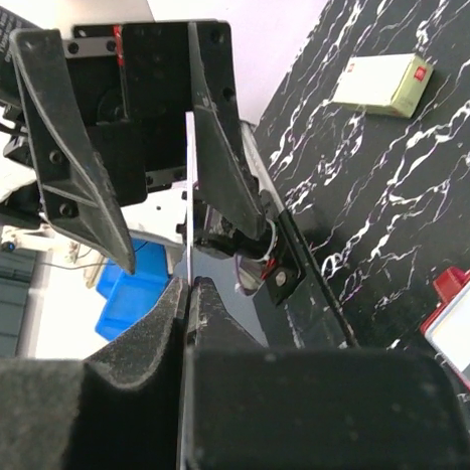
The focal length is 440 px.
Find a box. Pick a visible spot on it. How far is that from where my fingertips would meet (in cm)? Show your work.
Where the fingertips would meet: pixel (191, 284), depth: about 14.9 cm
Box: pixel (383, 80), depth: about 47.2 cm
Ahead = object depth - fingertip depth = 47.2 - 14.9 = 32.3 cm
Right of the fingertips: about 19.3 cm
Down from the fingertips: about -18.4 cm
Total distance = sqrt(ahead^2 + right^2 + down^2) = sqrt(32.3^2 + 19.3^2 + (-18.4)^2) = 41.9 cm
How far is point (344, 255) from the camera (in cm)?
50.8
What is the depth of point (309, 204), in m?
0.597
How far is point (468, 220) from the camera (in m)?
0.377
